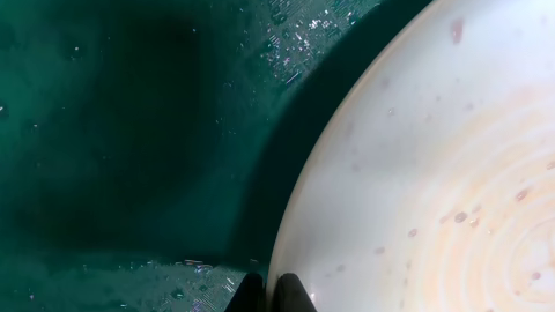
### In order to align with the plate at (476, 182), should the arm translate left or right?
Looks like right.

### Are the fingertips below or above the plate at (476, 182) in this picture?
The fingertips appear below the plate at (476, 182) in the picture.

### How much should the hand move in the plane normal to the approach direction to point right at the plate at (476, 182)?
You'd move 2.3 in to the right and 0.8 in up.

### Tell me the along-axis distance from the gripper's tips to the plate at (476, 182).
The plate at (476, 182): 0.8 in.

